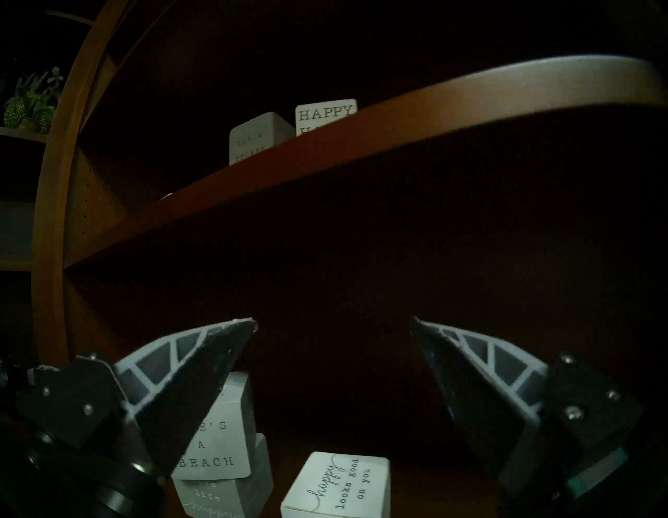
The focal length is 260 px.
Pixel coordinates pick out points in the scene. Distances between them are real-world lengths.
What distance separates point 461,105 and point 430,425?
38.6 centimetres

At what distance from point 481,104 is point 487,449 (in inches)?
3.93

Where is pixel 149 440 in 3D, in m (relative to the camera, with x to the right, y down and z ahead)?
(-0.047, 0.048, 0.053)

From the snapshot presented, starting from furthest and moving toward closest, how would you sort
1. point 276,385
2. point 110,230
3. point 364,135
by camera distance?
1. point 276,385
2. point 110,230
3. point 364,135

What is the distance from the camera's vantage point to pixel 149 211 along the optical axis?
16.1 centimetres

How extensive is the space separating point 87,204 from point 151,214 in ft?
1.455

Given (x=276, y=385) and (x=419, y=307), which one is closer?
(x=419, y=307)

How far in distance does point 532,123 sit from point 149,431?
0.134 meters

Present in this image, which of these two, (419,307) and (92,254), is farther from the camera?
(419,307)

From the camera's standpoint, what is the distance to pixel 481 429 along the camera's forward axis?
0.065m

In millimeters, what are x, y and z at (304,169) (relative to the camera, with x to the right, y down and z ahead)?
(-10, -32, 95)

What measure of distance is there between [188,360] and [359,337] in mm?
332

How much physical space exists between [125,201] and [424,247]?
0.589 meters

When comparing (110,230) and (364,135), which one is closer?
(364,135)

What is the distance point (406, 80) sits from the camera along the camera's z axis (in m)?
0.363

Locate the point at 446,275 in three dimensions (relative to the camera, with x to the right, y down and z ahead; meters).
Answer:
(0.151, 0.027, 0.322)

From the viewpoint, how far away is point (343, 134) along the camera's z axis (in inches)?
3.44

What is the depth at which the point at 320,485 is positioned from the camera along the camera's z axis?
7.08 inches

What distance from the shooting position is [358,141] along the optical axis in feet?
0.277

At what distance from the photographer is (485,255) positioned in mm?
300

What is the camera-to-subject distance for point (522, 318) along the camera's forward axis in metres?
0.275

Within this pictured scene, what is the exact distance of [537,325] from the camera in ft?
0.871

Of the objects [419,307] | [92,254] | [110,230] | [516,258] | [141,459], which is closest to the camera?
[141,459]
